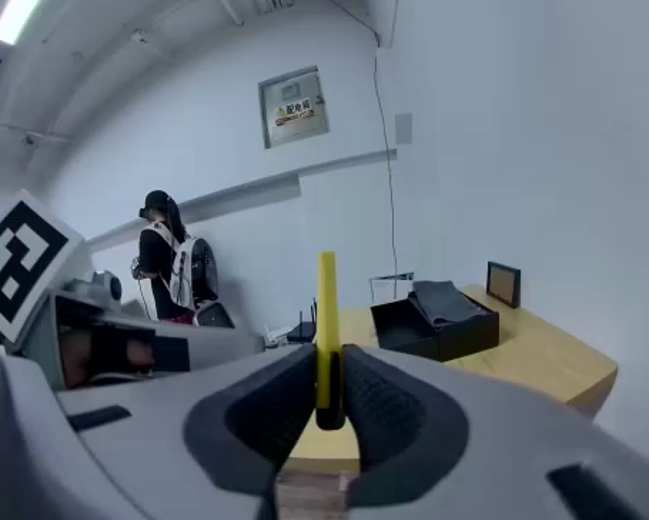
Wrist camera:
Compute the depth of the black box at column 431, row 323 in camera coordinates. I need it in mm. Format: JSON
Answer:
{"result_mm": 415}
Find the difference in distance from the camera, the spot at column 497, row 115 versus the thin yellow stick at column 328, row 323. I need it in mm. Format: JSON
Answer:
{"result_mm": 289}
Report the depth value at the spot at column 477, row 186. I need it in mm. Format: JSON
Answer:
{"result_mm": 607}
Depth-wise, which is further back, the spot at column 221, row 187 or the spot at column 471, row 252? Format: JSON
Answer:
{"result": "spot at column 221, row 187"}
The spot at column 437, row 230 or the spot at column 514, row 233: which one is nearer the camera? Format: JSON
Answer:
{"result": "spot at column 514, row 233"}
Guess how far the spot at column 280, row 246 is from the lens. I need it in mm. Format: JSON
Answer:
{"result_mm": 1568}
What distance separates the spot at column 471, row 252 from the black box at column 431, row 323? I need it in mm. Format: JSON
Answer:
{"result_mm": 487}
